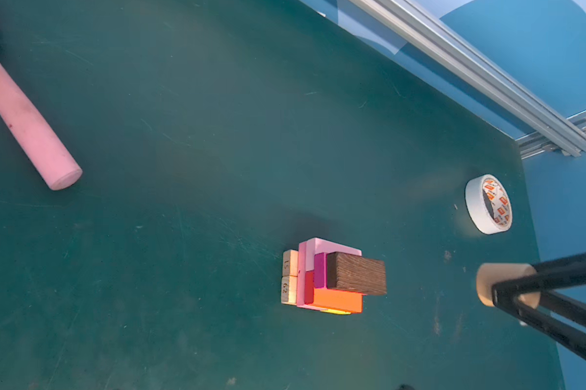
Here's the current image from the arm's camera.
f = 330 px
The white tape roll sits 22.3 in from the camera.
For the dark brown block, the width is 1.2 in.
